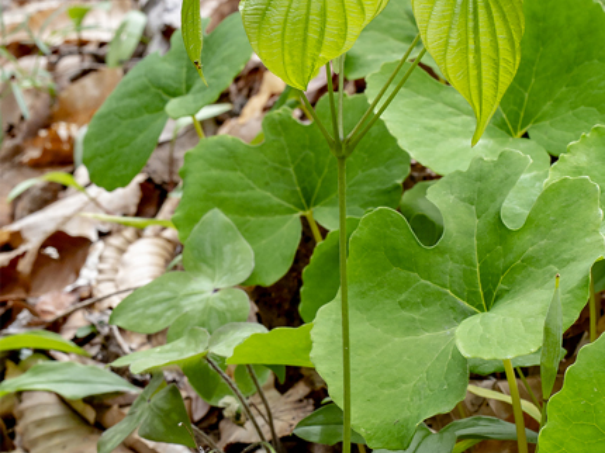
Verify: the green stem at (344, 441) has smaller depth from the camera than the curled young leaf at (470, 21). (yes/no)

No

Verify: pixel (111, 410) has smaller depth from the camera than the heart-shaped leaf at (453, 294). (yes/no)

No

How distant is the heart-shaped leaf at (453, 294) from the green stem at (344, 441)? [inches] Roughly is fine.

4in

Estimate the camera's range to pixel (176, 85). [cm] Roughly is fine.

72cm

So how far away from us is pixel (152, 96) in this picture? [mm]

727mm

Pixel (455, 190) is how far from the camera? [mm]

524mm

